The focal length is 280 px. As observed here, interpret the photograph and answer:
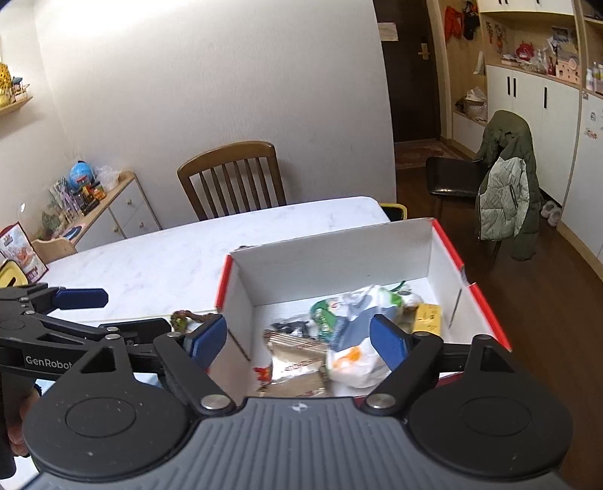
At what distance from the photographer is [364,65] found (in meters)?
1.001

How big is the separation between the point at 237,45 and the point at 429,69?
7.487 ft

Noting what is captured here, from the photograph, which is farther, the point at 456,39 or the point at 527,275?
the point at 456,39

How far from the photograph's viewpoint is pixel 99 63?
850 millimetres

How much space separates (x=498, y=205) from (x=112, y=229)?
5.485 ft

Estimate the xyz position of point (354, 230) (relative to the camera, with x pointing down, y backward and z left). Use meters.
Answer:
(-0.027, -0.351, -0.071)

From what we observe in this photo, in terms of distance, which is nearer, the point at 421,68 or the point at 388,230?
the point at 388,230

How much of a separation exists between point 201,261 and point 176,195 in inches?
37.05

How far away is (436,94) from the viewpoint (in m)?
2.369

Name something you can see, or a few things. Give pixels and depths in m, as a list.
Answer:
- small yellow carton [428, 319]: 0.296 m
- soft white plastic bag [354, 362]: 0.261 m

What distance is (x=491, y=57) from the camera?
1.462 metres

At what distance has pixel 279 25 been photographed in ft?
2.889

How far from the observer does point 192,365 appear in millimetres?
71

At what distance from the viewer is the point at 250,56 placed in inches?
37.87

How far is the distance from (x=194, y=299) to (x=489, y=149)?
146.2 cm

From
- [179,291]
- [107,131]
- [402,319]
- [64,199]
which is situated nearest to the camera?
[402,319]

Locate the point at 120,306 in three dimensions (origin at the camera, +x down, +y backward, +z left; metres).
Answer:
(0.115, -0.498, 0.374)

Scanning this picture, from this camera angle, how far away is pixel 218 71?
990 millimetres
